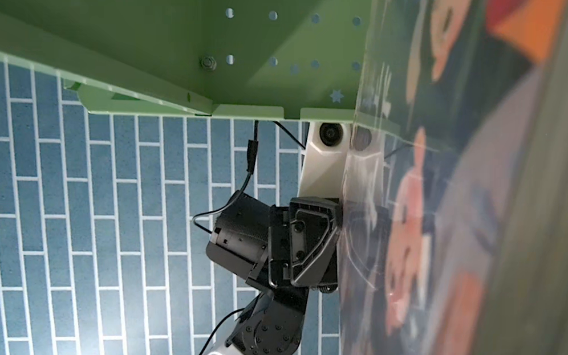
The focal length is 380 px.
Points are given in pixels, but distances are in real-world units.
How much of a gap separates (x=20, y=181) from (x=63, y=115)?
0.13 metres

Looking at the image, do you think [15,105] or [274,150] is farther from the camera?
[15,105]

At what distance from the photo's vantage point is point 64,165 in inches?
31.56

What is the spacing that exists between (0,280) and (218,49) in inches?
29.22

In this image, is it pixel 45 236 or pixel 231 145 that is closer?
pixel 231 145

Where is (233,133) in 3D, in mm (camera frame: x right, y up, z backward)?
(-82, 72, -755)

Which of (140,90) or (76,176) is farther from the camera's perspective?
(76,176)

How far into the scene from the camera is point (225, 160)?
2.495 feet

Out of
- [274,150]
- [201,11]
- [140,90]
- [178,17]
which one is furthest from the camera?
[274,150]

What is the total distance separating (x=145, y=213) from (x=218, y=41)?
0.55m

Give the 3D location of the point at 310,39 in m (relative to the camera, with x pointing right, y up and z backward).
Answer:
(0.022, 0.095, -0.293)

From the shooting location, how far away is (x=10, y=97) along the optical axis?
80.5cm

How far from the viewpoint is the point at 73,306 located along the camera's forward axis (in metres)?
0.82

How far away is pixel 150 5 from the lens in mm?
223

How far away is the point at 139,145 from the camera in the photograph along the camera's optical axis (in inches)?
30.71

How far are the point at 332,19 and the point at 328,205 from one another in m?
0.13

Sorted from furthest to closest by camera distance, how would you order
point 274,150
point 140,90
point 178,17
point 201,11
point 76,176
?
1. point 76,176
2. point 274,150
3. point 201,11
4. point 178,17
5. point 140,90

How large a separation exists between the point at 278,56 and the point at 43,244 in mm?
695

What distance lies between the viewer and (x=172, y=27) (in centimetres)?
25.2

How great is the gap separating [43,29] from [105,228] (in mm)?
713

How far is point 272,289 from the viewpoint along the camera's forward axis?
388mm

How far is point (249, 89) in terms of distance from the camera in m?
0.30

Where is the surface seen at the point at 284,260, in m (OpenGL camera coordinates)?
(0.003, -0.061, -0.305)
